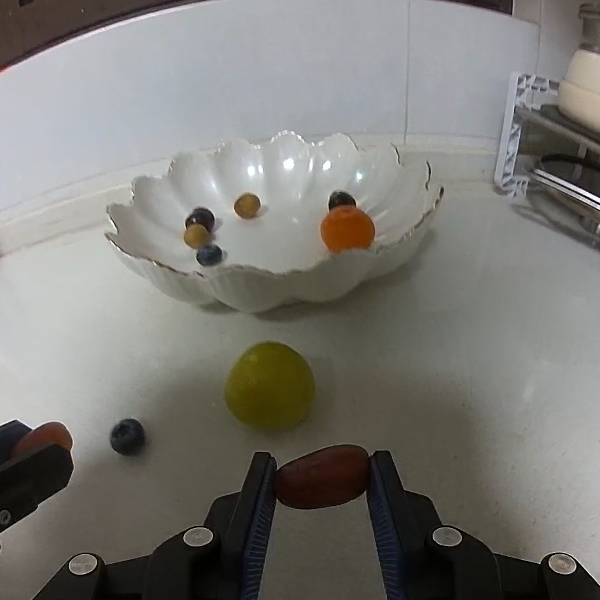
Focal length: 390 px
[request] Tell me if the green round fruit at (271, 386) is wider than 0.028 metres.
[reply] yes
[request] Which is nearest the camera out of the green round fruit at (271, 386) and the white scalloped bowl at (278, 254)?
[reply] the green round fruit
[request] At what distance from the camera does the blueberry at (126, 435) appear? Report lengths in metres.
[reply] 0.205 metres
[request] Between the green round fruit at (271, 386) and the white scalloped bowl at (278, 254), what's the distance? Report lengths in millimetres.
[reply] 175 millimetres
